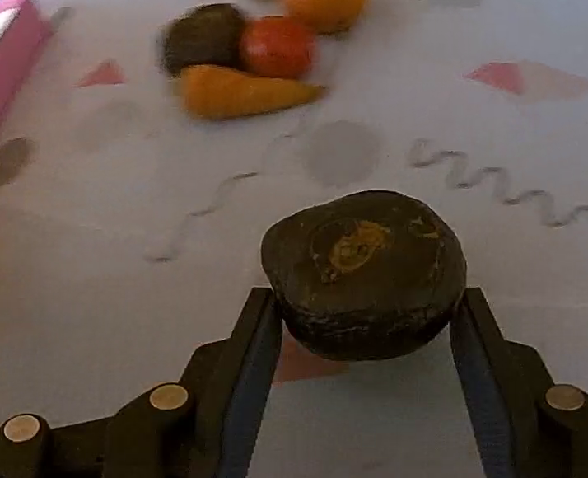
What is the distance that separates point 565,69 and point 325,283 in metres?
0.145

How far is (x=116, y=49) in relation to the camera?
239 millimetres

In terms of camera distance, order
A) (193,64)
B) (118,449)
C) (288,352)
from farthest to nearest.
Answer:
(193,64) > (288,352) > (118,449)

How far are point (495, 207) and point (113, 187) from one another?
0.140 meters

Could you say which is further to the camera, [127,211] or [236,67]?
[236,67]

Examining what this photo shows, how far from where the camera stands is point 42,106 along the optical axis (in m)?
0.228

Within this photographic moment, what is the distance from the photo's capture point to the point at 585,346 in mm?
122

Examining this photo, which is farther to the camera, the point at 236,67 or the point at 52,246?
the point at 236,67

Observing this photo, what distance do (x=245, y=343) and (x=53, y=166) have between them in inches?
5.80

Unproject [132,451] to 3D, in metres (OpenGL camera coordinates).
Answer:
(-0.026, -0.034, -0.073)

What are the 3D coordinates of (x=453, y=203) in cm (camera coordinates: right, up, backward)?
(5.1, 1.1, -15.7)

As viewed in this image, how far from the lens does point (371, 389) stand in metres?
0.132

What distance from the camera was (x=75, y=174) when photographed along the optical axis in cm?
19.6

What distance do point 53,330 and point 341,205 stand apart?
0.356 feet

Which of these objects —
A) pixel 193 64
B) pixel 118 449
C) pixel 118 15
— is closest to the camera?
pixel 118 449

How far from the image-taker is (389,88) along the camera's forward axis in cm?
19.1

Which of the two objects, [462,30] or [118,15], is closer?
[462,30]

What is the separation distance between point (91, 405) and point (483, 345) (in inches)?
4.52

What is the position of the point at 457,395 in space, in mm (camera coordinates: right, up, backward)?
(42, -43, -125)

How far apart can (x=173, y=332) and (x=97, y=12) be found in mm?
211

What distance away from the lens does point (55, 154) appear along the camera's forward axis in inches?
8.11

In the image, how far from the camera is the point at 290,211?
16.8 cm

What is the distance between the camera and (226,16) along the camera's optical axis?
0.670ft
